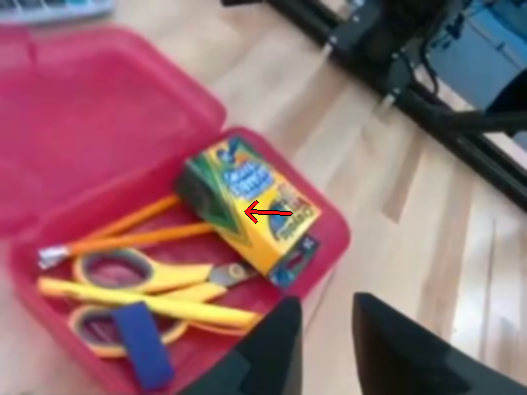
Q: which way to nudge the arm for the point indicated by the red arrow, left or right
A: left
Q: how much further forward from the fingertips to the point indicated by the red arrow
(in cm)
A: 19.6 cm
